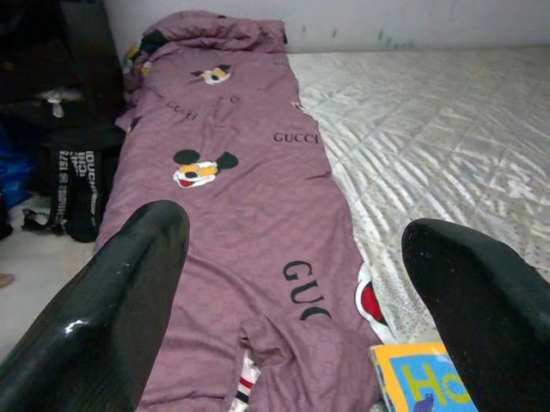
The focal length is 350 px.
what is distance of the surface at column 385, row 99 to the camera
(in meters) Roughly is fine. 1.02 m.
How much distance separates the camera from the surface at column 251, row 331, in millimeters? 398 mm.
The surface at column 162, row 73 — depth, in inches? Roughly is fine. 41 in.
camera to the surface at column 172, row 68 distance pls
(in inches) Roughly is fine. 42 in.
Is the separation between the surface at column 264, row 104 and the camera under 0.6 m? No.
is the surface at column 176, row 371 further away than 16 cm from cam Yes.
